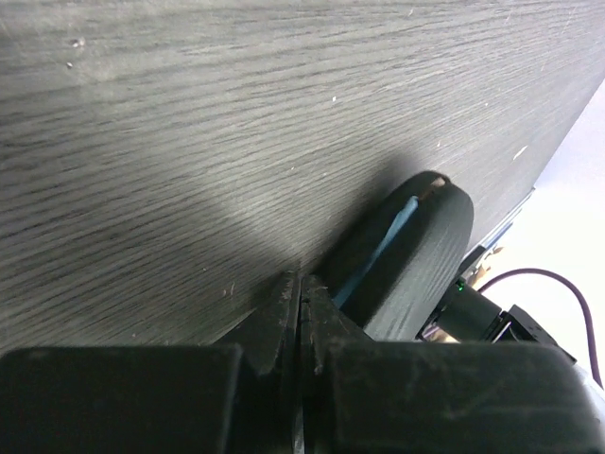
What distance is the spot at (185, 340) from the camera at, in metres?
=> 0.122 metres
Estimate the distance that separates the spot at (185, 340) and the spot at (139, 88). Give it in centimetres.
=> 8.0 centimetres
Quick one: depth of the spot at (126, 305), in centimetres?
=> 9.3 centimetres
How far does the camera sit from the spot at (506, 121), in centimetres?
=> 26.1 centimetres
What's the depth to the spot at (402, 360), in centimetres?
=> 3.3 centimetres
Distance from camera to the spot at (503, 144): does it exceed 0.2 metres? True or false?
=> True
